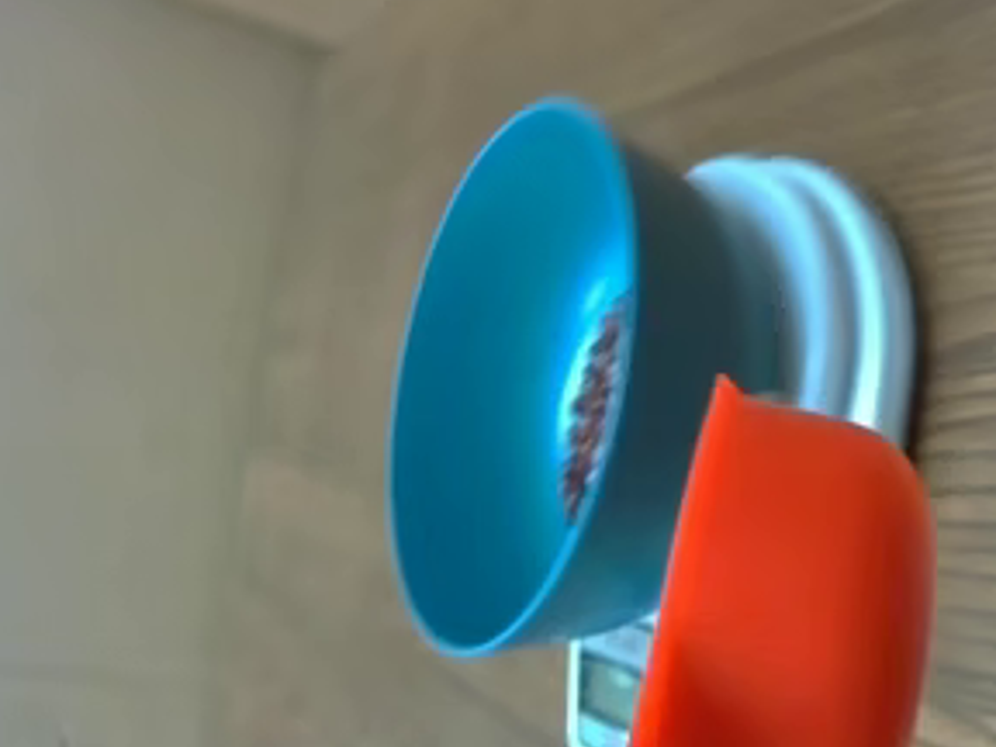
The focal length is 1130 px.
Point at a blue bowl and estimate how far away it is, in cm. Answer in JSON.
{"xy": [579, 233], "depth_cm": 39.5}
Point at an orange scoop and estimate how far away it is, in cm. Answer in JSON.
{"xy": [786, 662], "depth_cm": 11.8}
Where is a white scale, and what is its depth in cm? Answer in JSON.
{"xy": [804, 226], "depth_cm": 32.8}
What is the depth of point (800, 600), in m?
0.120
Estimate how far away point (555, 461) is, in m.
0.418
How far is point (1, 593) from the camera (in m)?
0.989
